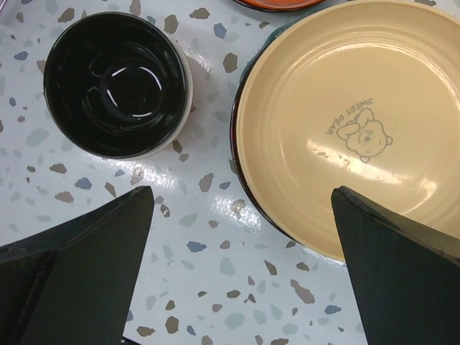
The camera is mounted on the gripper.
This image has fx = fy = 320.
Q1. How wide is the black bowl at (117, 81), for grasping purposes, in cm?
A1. It's about 11.5 centimeters across.

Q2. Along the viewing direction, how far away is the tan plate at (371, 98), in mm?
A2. Roughly 255 millimeters from the viewpoint.

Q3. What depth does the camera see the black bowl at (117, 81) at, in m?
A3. 0.287 meters from the camera.

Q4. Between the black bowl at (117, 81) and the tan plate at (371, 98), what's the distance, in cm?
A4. They're about 22.0 centimeters apart.

